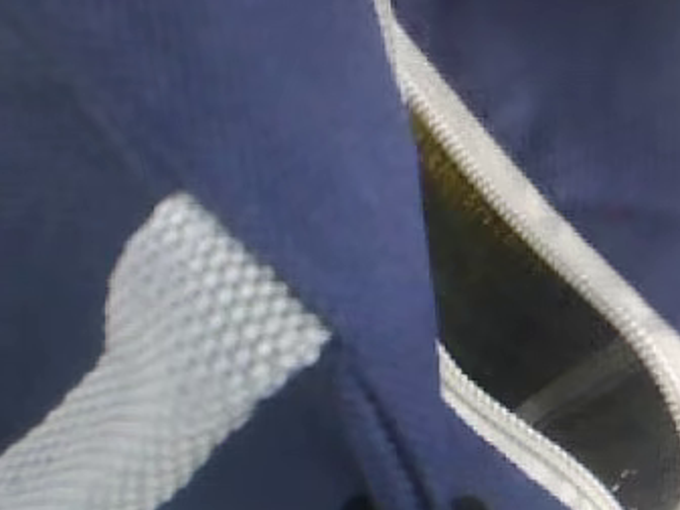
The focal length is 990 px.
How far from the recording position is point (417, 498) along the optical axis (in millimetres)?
97

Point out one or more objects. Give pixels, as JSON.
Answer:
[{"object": "grey handle", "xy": [154, 361]}]

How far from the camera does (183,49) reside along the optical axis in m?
0.094

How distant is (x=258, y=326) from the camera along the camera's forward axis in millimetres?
92

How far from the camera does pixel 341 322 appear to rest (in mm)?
91

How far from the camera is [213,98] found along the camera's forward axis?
93mm

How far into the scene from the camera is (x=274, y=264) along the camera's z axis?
91 millimetres

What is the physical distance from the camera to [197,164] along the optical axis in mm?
93
